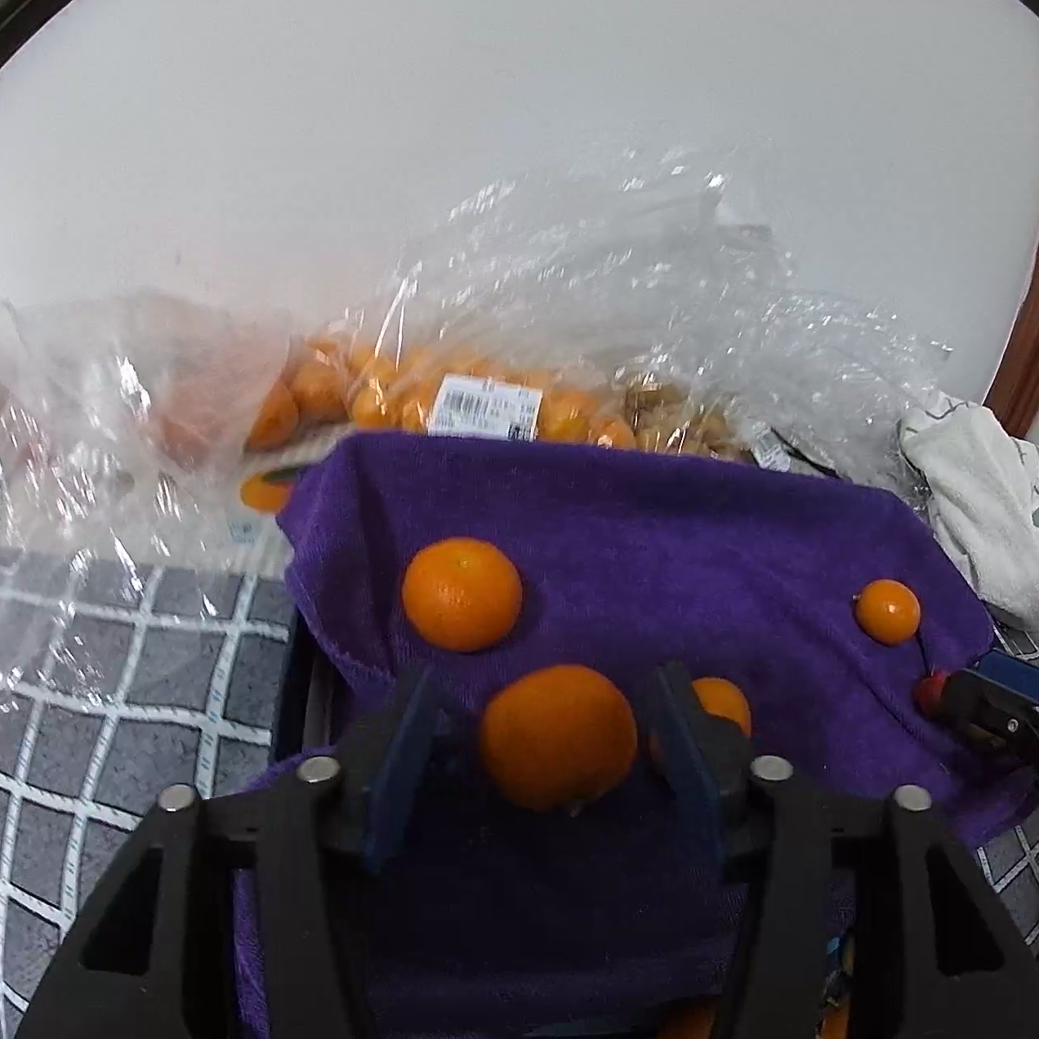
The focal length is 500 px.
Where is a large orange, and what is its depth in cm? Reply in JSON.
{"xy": [459, 587], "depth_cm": 15.8}
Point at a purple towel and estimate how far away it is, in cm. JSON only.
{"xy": [509, 919], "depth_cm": 10.5}
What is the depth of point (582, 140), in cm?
25.7
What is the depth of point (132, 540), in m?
0.160
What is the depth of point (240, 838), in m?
0.058
